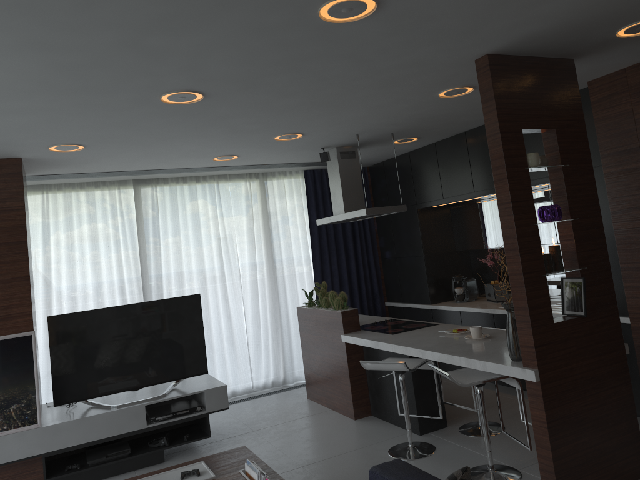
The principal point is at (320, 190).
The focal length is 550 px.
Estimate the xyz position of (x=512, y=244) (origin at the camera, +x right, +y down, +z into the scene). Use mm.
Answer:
(1085, 301, 3117)

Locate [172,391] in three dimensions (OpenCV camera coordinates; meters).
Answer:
(-1.26, 1.72, 4.72)

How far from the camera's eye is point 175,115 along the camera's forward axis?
3.68m

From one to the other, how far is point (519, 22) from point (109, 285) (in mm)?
4861

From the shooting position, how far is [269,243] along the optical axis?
666 centimetres

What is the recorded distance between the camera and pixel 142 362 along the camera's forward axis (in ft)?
15.2

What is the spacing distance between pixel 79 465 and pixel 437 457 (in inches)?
106

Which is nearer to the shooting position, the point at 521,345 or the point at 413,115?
the point at 521,345

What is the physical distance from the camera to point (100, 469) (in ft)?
14.0

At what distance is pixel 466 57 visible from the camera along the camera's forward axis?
3.21 meters

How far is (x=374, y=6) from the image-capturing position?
7.74 feet

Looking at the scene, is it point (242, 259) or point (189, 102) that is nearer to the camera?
point (189, 102)

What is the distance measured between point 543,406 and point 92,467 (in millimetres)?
3308

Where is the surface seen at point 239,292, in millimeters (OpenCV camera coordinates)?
(-945, 1192, 6444)

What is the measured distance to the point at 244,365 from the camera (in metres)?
6.35

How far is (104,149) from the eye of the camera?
4.41 metres

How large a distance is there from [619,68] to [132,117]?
11.1ft

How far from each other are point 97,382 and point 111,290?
153 centimetres

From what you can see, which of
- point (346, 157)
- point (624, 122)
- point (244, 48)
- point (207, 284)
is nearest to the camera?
point (244, 48)

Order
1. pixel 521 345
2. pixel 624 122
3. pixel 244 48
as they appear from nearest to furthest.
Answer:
1. pixel 244 48
2. pixel 521 345
3. pixel 624 122

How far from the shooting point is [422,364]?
158 inches

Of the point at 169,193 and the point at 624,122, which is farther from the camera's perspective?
the point at 169,193

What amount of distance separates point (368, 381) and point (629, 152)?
2885 millimetres
